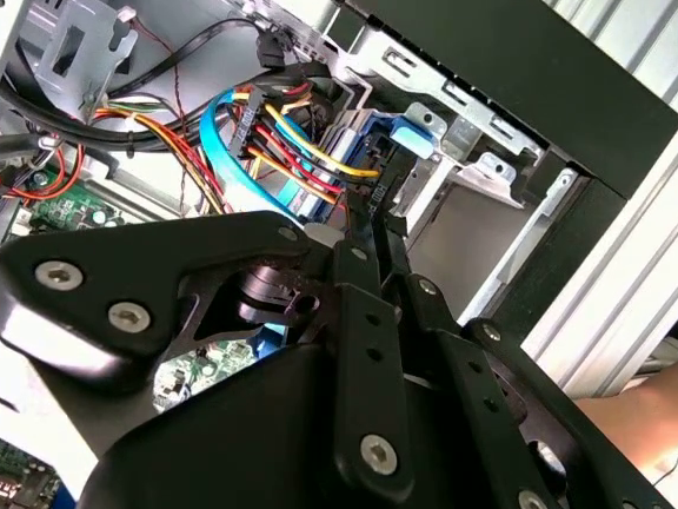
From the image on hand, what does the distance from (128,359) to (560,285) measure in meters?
0.172

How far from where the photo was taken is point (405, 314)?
11.9 centimetres

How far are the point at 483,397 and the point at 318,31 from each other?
131mm

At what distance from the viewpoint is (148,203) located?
32.7 cm

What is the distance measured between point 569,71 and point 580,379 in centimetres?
33.9

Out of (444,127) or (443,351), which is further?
(444,127)

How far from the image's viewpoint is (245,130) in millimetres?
158

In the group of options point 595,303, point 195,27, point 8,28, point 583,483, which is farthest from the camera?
point 595,303

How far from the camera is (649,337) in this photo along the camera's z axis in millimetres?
415

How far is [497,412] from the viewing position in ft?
0.272

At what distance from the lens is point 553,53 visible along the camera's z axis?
16.4 cm

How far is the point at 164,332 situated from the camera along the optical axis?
0.227 ft

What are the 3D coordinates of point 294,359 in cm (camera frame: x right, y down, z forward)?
(-0.8, 1.9, 8.4)

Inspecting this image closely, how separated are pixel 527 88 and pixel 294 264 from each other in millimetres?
113

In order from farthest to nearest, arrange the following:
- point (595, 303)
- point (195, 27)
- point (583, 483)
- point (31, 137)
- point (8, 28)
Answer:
point (595, 303), point (195, 27), point (31, 137), point (8, 28), point (583, 483)

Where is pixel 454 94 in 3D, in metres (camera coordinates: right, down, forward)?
(0.042, -0.058, 0.169)

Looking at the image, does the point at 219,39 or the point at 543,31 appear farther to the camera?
the point at 219,39

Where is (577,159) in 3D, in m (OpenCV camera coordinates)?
(0.090, -0.036, 0.175)

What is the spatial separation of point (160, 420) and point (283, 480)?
0.018 m

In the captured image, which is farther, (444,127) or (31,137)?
(31,137)

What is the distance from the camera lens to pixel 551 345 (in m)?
0.404

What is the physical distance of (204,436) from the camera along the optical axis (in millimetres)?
62

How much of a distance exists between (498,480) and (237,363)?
0.312 metres
